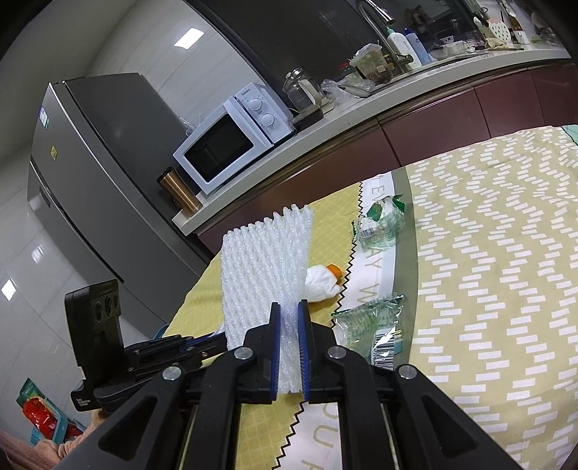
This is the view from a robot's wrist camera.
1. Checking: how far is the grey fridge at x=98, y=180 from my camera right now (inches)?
Around 24.3 in.
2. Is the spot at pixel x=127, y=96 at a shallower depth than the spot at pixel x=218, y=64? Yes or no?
Yes.
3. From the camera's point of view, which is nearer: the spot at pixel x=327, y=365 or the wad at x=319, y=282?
The spot at pixel x=327, y=365.
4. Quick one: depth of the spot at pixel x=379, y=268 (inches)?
Around 8.0 in.
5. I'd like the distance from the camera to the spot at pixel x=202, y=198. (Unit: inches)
Around 35.0 in.
